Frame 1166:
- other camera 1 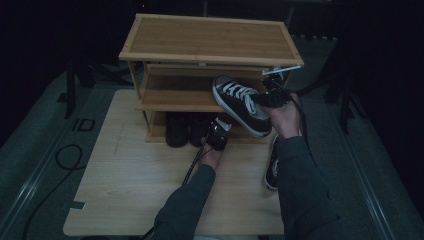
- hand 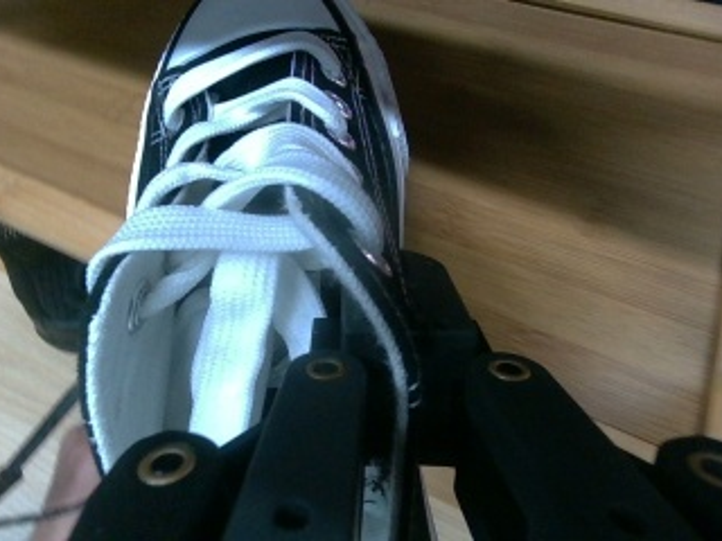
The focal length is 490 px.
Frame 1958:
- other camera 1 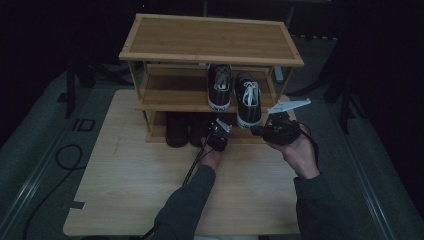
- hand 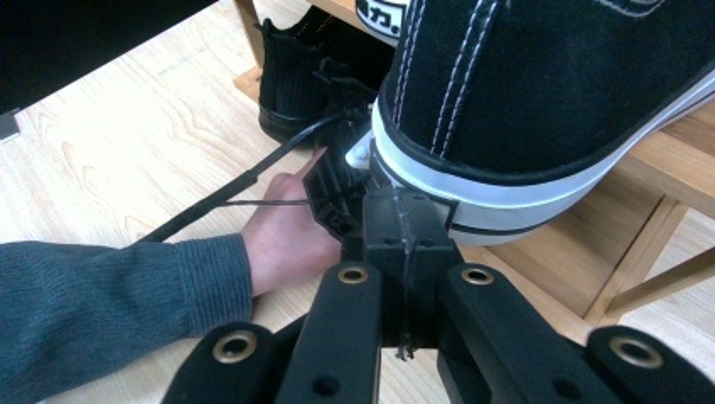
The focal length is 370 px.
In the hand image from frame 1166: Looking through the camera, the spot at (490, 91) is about 21.3 centimetres away.
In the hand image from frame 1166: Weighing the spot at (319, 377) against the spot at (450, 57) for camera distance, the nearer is the spot at (319, 377).
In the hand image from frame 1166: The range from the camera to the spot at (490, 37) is 23.0 centimetres.
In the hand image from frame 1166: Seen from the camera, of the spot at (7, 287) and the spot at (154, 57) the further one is the spot at (7, 287).
